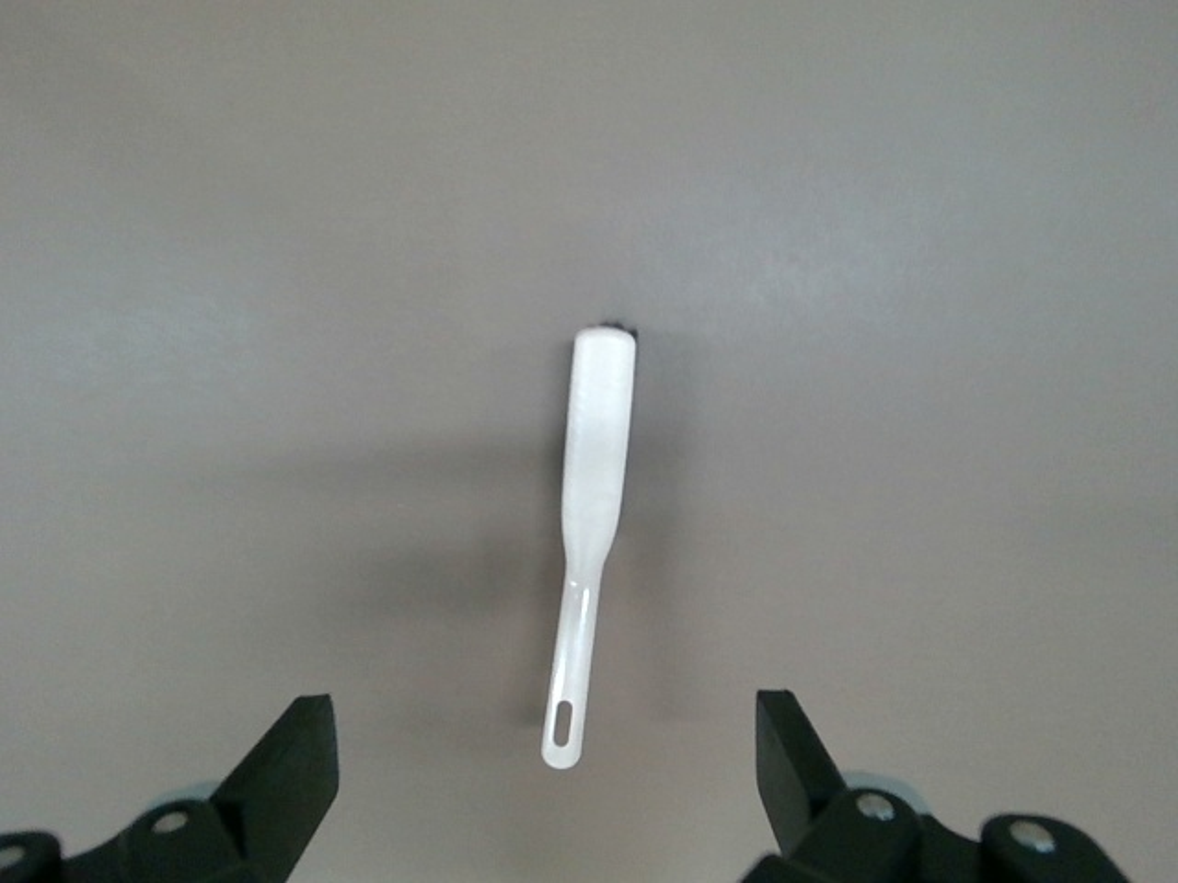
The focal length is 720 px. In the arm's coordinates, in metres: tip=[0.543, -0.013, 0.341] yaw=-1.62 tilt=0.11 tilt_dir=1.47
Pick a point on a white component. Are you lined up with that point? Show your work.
White component: pixel (595, 440)
Going straight down, the gripper lands at: (622, 484)
Offset right in the picture ~ -0.017 m
Offset up in the picture ~ 0.030 m
Picture right, in the arm's axes = (cos(yaw), sin(yaw)) = (cos(-1.62), sin(-1.62)) = (-0.049, -0.999)
Picture up, in the arm's axes = (-sin(yaw), cos(yaw)) = (0.999, -0.049)
Move = offset right * picture right + offset up * picture up = -0.017 * (-0.049, -0.999) + 0.030 * (0.999, -0.049) = (0.031, 0.016) m
Target = tip + move = (0.543, -0.013) + (0.031, 0.016) = (0.574, 0.003) m
Length of the move = sqrt(0.031**2 + 0.016**2) = 0.035 m
Lined up (within 0.02 m)? 0.035 >= 0.02, so no
